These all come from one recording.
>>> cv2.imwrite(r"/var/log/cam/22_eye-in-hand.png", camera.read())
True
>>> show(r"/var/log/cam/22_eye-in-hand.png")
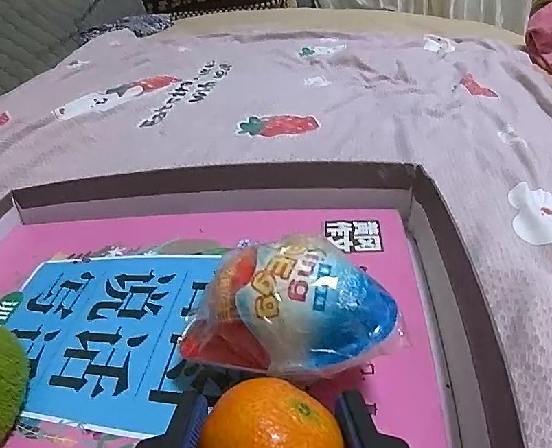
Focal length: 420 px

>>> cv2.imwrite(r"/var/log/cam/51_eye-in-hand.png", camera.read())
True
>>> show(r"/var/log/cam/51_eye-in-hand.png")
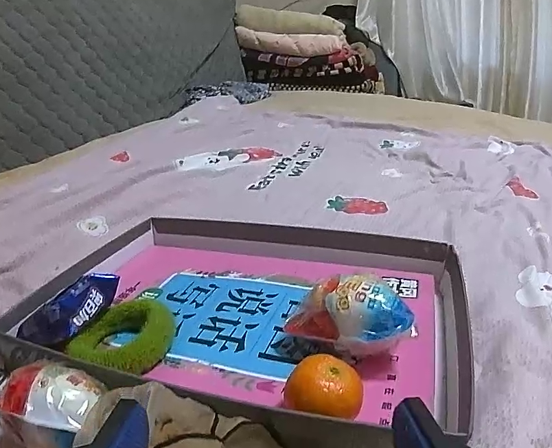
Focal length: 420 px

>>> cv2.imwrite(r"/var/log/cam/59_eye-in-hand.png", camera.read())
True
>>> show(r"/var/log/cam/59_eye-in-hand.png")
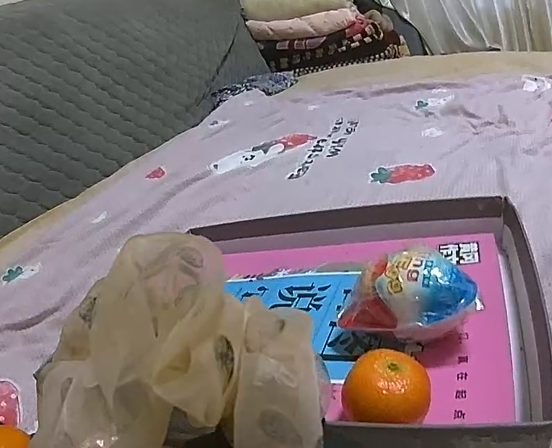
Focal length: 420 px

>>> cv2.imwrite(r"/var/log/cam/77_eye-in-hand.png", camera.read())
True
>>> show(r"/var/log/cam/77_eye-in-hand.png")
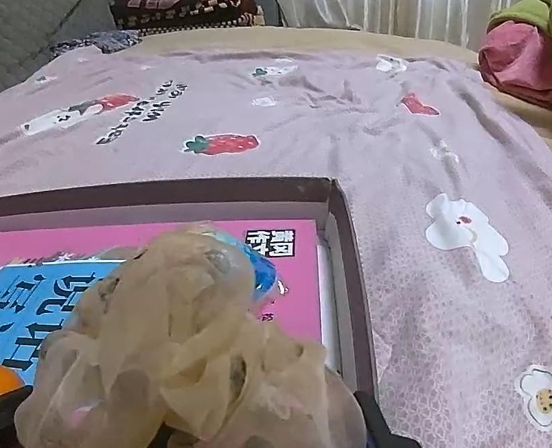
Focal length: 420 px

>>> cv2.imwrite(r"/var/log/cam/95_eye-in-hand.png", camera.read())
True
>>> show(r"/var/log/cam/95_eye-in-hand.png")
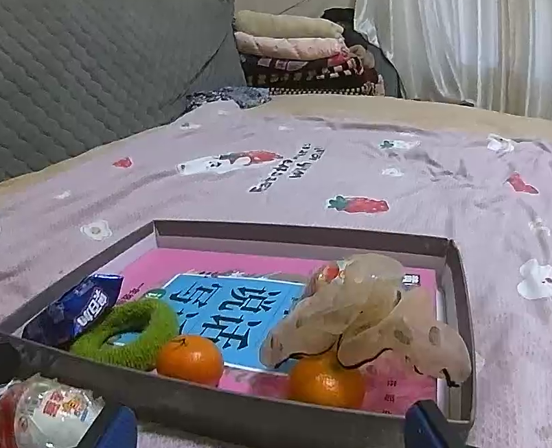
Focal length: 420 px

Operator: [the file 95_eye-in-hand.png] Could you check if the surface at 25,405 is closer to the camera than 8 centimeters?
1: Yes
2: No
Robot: 2
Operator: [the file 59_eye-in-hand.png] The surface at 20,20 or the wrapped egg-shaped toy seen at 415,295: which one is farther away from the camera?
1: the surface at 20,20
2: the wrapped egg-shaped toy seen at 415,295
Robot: 1
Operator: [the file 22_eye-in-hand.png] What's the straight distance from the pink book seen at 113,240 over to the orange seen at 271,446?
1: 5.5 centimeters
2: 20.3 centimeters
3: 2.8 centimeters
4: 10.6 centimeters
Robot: 2
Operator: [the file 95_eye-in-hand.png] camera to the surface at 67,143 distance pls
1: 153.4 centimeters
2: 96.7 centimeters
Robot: 2
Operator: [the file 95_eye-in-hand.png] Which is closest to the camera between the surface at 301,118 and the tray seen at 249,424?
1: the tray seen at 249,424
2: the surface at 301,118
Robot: 1
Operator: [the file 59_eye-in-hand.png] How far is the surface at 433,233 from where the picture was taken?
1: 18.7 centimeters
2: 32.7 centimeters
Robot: 2
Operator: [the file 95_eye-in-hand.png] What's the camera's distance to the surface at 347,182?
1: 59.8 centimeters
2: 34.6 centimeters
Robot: 1
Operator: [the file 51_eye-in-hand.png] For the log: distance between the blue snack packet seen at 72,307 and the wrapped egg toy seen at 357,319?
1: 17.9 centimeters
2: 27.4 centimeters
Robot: 1
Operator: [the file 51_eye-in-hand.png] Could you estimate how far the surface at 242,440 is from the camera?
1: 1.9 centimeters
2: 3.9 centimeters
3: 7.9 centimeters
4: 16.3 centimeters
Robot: 4
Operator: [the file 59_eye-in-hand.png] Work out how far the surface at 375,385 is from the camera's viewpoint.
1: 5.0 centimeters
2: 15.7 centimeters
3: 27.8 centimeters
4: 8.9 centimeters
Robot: 2
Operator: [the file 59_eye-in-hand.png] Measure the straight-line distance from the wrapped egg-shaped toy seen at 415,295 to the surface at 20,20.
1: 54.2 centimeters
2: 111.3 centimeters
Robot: 2
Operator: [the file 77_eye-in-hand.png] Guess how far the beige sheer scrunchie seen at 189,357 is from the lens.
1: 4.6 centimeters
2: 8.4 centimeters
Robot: 2
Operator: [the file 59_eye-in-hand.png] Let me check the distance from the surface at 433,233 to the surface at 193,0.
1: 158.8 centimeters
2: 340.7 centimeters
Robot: 1
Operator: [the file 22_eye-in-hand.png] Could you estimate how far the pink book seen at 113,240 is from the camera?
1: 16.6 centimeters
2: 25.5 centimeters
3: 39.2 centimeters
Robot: 2
